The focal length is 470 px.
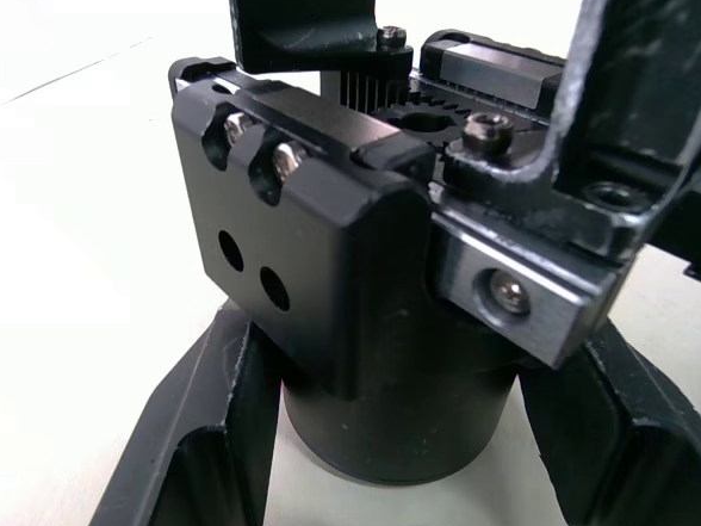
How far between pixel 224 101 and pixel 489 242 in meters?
0.037

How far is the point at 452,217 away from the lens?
53 mm

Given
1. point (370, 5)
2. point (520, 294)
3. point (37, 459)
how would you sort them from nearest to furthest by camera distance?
1. point (520, 294)
2. point (370, 5)
3. point (37, 459)

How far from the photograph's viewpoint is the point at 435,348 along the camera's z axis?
61 millimetres

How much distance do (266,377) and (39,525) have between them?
0.179 feet

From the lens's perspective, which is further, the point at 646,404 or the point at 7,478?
the point at 7,478

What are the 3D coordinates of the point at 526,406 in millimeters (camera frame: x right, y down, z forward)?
(31, 25, 83)

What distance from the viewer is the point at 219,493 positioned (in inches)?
2.43

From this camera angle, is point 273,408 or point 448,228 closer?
point 448,228

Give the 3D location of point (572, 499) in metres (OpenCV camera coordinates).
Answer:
(0.033, 0.035, 0.068)

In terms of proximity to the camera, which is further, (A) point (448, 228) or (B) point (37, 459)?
(B) point (37, 459)

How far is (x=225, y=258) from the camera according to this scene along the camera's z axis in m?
0.065

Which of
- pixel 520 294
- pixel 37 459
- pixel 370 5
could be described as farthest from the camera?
pixel 37 459

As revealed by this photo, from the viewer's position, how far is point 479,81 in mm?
69

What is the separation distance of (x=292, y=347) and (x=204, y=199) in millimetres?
23

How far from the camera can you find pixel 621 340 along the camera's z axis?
0.067 m

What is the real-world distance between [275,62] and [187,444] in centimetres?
5.2

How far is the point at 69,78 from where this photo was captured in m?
0.228

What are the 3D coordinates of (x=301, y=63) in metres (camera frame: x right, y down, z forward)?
(-0.007, -0.028, 0.067)

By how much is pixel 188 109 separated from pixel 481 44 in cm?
4.4

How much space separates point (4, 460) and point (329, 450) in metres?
0.066

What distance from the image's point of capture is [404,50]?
2.81 inches

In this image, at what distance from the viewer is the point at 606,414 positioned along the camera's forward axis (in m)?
0.061
